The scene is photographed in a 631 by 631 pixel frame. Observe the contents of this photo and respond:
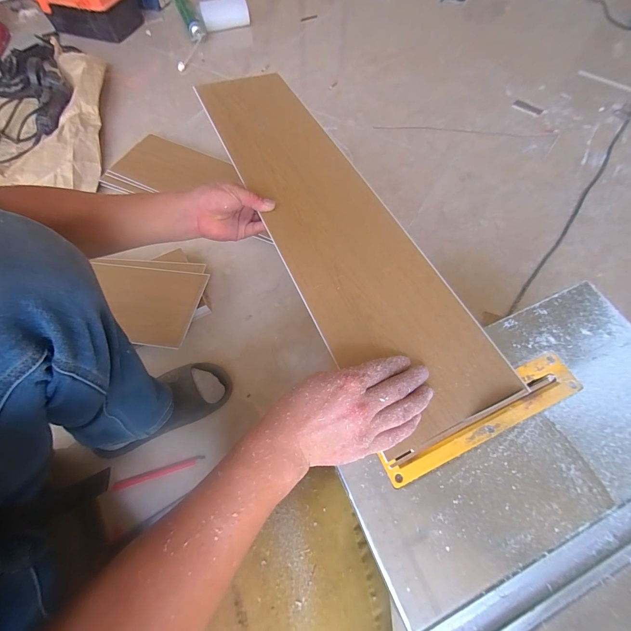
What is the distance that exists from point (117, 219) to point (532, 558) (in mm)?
602

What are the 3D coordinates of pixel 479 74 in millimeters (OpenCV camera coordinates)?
(619, -907, 1169)

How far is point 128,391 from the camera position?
1.445ft

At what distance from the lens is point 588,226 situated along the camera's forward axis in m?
0.823

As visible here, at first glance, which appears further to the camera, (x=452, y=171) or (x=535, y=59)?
(x=535, y=59)

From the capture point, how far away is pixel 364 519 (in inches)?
11.59

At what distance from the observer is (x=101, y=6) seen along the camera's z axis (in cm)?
118.5

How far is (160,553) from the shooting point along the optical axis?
0.233 meters

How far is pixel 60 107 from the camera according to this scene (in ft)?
3.321

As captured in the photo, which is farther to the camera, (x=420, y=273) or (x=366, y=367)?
(x=420, y=273)

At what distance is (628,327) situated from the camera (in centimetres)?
38.0

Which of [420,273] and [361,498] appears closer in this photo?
[361,498]

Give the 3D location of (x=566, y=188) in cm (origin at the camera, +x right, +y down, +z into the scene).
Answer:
(71.1, -35.9, 88.0)

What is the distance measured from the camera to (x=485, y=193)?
0.882 metres

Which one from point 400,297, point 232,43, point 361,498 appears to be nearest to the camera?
point 361,498

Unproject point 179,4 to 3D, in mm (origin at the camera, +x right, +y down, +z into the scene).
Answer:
(-605, -1383, 1381)

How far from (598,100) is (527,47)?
42.6cm

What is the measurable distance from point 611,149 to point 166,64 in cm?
162.7

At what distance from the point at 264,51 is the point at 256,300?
128.2 cm

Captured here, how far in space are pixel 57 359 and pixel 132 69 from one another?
159.9 centimetres

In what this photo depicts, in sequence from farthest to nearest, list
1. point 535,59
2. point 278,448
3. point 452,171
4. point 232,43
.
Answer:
point 232,43
point 535,59
point 452,171
point 278,448

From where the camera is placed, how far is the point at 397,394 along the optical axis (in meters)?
0.302

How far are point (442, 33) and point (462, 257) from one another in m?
1.210
